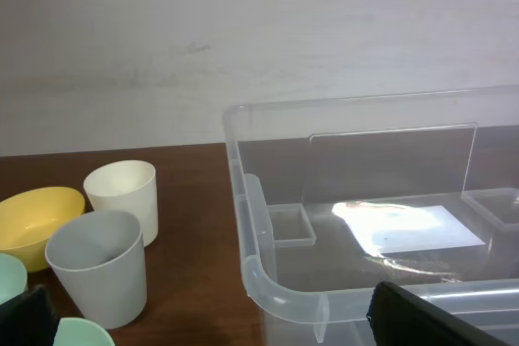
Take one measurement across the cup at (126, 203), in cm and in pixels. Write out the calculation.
Physical size ≈ 6.4 cm
Endpoints: (92, 205), (156, 202)
Size in the image = sqrt((156 - 92)^2 + (205 - 202)^2) = 64 px
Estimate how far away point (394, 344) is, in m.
0.085
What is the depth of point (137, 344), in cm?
27.5
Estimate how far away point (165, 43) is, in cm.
54.8
